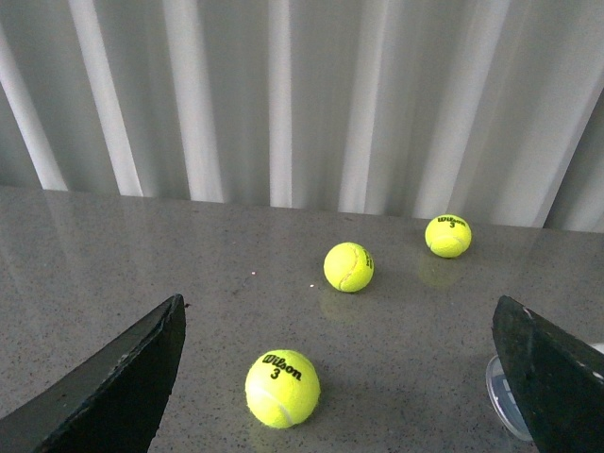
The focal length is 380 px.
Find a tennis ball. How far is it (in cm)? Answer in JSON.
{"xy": [281, 382], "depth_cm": 32.9}
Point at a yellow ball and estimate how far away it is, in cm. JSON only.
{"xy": [447, 231], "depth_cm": 58.0}
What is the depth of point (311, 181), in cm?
69.8
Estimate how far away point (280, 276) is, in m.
0.544
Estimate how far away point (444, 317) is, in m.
0.487
